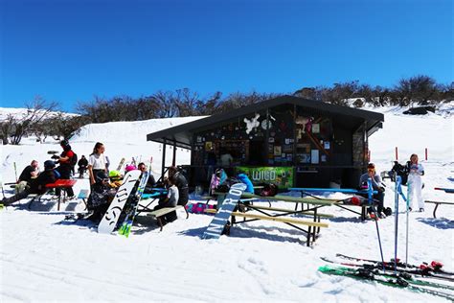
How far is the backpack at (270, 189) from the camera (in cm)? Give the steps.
Endpoints: (260, 190), (278, 190)
Real size ≈ 38.5 cm
Apparent size = 278 - 260 = 18 px
Focal length ≈ 320 px
Depth = focal length * real size / apparent size = 320 * 38.5 / 18 = 684.4 cm
